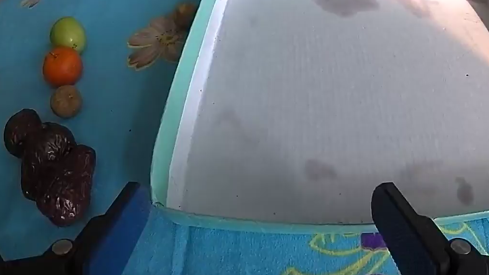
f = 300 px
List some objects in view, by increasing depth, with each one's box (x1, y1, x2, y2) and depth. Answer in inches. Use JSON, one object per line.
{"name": "dark red dried date", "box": [36, 144, 96, 226], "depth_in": 6.0}
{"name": "dark red dried date", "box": [20, 152, 59, 201], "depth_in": 6.2}
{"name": "dark red dried date", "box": [24, 122, 76, 168], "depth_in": 6.8}
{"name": "dark red dried date", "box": [3, 109, 42, 157], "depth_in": 6.9}
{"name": "orange fruit", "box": [42, 46, 83, 88], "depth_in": 9.0}
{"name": "green fruit", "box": [50, 17, 87, 53], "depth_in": 10.0}

